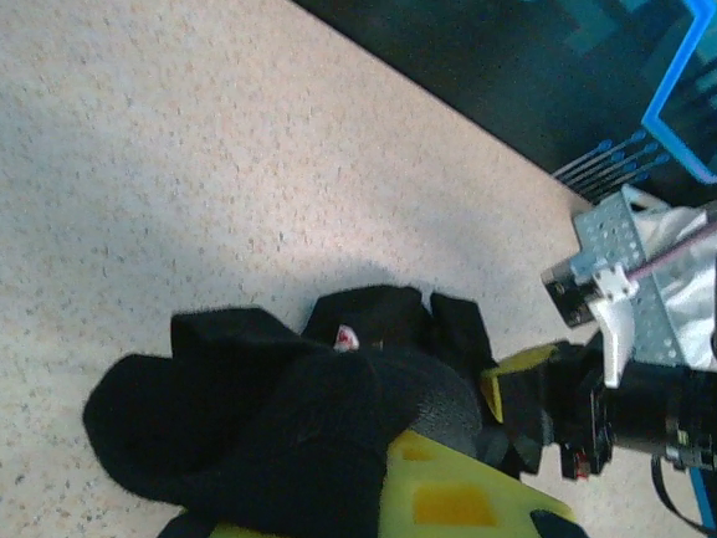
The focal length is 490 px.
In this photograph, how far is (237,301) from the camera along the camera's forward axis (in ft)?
1.079

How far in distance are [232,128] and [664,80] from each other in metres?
0.514

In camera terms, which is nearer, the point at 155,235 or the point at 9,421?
the point at 9,421

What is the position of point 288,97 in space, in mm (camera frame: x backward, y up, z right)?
(-431, 152, -61)

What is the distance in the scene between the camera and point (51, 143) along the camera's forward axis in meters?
0.290

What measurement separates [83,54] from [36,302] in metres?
0.175

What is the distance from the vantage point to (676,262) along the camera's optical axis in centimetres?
69.4

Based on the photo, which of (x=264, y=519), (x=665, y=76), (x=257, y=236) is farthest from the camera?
(x=665, y=76)

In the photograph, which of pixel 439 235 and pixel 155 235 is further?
pixel 439 235

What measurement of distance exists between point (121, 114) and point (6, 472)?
0.728ft

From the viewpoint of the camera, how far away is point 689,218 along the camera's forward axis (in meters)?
0.724

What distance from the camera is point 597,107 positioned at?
610 millimetres

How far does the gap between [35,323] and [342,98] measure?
0.336 meters

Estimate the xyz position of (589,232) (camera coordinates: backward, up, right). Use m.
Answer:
(-0.692, 0.052, 0.335)

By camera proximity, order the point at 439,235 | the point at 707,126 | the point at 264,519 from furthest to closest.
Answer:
the point at 707,126
the point at 439,235
the point at 264,519

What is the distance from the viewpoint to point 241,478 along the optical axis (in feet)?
0.226

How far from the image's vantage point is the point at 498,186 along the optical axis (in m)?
0.613

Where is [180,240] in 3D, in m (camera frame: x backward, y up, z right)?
(-0.319, 0.019, -0.116)

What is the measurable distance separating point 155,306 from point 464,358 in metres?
0.220

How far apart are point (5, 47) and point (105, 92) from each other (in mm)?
55

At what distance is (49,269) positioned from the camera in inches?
10.43

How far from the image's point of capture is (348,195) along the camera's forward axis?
0.434m

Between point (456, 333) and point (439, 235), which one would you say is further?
point (439, 235)
